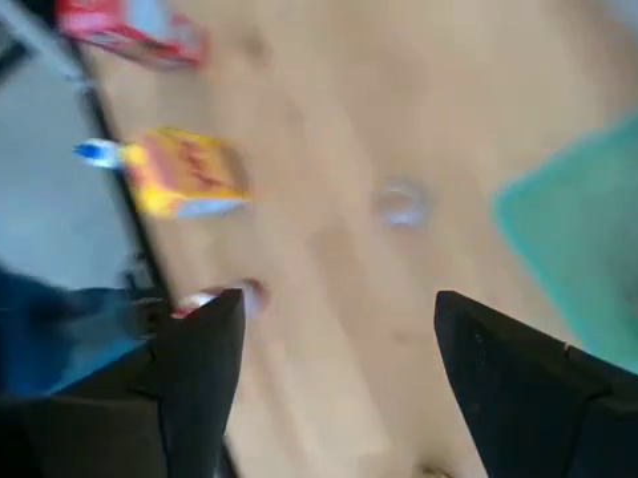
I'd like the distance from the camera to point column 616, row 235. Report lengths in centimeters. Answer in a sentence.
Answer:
Point column 616, row 235 appears at a camera distance of 35.0 centimeters.
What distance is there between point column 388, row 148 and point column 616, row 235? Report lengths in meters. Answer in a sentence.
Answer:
The direct distance between point column 388, row 148 and point column 616, row 235 works out to 0.201 meters.
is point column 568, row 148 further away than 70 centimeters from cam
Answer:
No.
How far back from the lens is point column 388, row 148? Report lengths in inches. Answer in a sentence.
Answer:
Point column 388, row 148 lies at roughly 16.3 inches from the camera.
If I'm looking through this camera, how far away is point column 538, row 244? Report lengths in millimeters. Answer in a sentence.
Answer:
Point column 538, row 244 sits 371 millimeters from the camera.
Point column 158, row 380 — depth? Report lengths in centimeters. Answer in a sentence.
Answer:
From where the picture was taken, point column 158, row 380 is about 6.2 centimeters away.
